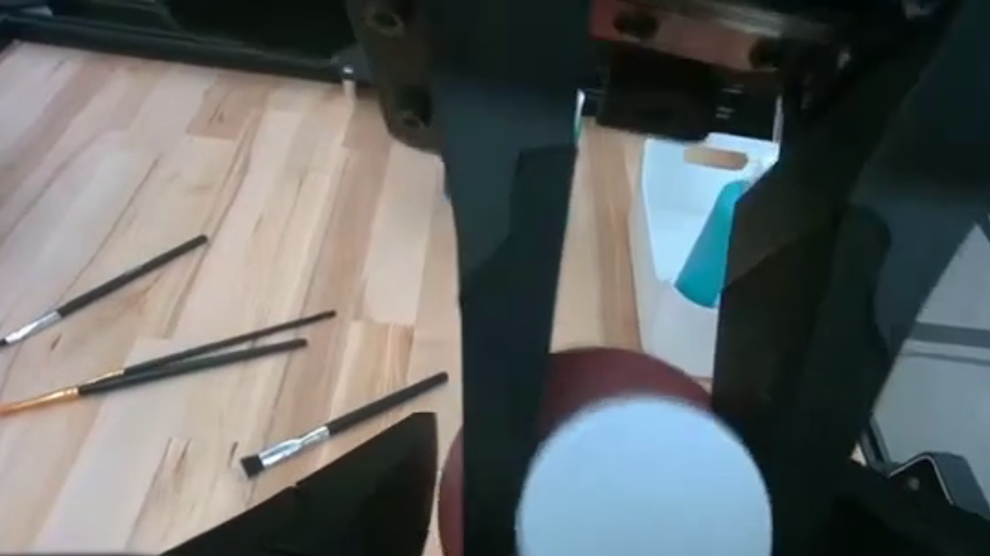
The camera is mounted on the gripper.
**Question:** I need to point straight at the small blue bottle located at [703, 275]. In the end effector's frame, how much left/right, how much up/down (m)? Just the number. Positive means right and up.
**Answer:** (0.09, -0.03)

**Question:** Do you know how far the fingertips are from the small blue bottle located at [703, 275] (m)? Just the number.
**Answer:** 0.27

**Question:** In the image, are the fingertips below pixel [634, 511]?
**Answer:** no

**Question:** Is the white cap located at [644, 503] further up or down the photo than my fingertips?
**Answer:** down

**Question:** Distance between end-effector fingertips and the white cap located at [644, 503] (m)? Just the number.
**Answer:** 0.05

